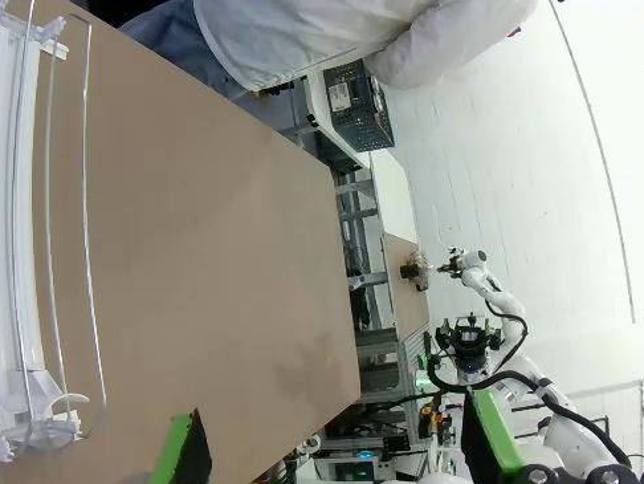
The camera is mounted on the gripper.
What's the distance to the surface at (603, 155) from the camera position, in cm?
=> About 409.3 centimeters.
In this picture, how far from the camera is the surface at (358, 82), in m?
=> Looks like 1.385 meters.
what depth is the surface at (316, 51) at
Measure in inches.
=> 35.9 inches, roughly.
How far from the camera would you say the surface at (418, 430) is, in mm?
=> Maybe 2807 millimeters.
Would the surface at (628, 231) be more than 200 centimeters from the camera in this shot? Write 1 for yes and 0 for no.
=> 1
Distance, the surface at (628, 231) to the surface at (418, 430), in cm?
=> Estimated: 289.3 centimeters.
